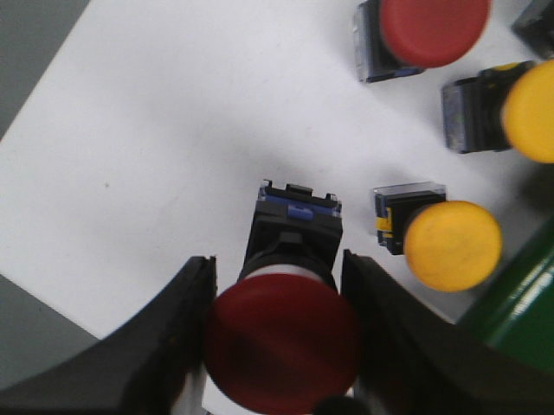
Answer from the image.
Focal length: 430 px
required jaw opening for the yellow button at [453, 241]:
3.7 centimeters.
